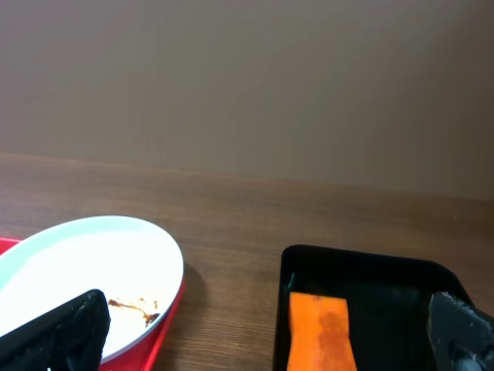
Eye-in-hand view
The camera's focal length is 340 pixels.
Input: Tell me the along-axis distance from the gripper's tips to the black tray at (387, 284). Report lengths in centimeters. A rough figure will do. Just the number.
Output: 22
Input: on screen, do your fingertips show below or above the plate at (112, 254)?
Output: below
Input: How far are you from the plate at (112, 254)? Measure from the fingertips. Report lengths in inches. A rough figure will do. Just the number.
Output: 13
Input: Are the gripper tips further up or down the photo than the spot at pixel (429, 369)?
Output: up
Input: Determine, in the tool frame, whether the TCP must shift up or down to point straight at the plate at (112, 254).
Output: down
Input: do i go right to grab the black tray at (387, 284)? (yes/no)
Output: yes
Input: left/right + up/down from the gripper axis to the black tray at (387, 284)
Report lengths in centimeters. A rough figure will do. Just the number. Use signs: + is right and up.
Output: (13, -18)
